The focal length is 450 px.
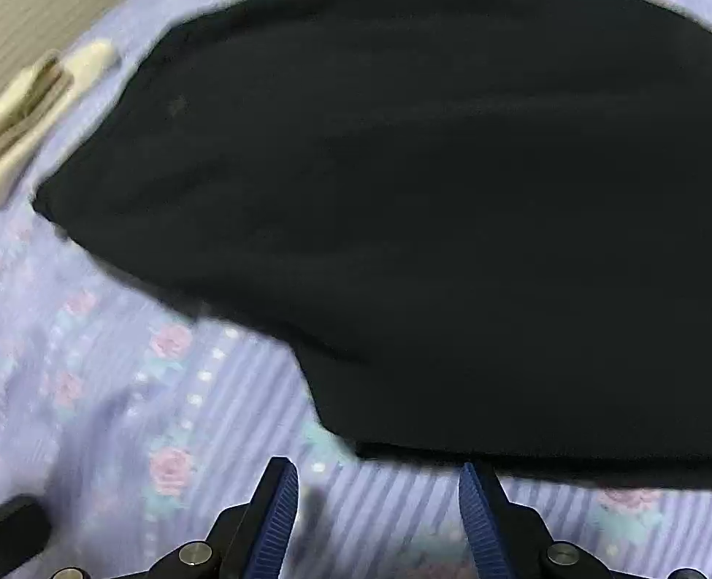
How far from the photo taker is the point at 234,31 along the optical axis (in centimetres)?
30.4

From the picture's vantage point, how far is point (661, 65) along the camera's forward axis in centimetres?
16.8

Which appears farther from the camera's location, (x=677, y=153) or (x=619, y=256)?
(x=677, y=153)

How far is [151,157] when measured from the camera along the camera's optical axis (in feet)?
0.80

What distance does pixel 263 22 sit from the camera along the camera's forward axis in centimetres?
29.3

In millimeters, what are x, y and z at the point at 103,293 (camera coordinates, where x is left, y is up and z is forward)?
(143, 2, 226)

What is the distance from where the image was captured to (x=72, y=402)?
19.3 centimetres

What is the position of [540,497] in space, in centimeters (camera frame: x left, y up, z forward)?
(-5.5, -6.1, 11.5)

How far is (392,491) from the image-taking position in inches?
5.05

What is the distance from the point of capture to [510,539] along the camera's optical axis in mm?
75

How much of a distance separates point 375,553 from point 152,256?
0.474 ft

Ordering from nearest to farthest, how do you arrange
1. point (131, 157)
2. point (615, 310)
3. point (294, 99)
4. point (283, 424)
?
1. point (615, 310)
2. point (283, 424)
3. point (294, 99)
4. point (131, 157)

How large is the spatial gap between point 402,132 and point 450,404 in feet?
0.34

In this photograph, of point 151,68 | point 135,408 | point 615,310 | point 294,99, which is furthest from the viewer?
point 151,68

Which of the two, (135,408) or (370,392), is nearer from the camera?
(370,392)

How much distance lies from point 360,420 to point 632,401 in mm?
80

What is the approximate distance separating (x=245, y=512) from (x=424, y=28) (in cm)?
24.2

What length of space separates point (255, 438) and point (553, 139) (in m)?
0.16

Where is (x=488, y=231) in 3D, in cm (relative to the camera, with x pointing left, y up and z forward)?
(-4.1, 1.9, 13.6)

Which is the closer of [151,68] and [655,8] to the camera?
[655,8]

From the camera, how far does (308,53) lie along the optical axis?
0.24 meters

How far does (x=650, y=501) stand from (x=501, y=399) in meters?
0.06

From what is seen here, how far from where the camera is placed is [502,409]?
11.1 centimetres
